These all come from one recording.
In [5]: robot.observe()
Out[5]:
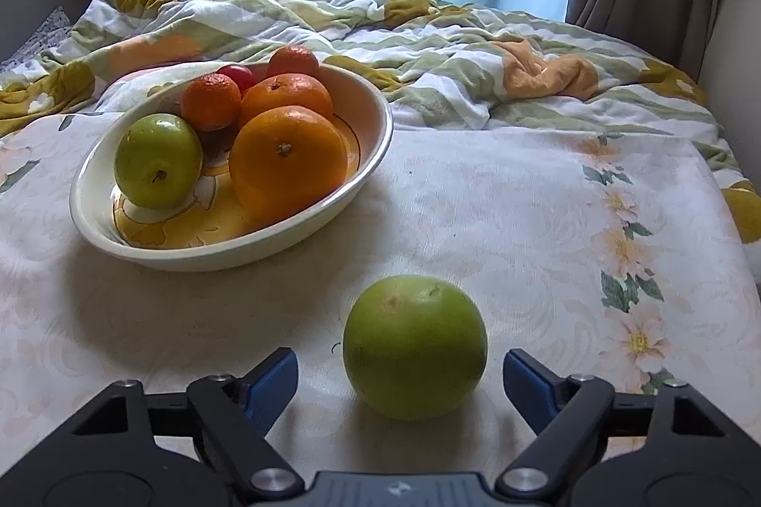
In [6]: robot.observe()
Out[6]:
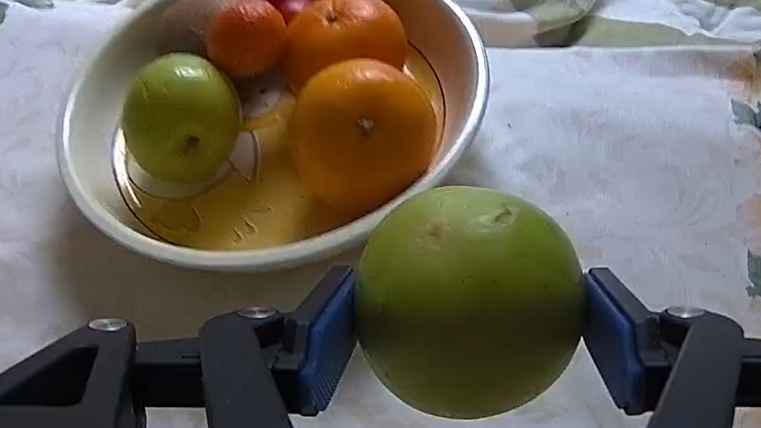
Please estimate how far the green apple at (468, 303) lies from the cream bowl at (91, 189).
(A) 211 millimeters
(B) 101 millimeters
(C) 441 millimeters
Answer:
(A)
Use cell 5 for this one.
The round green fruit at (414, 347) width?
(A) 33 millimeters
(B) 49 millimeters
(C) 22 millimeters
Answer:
(B)
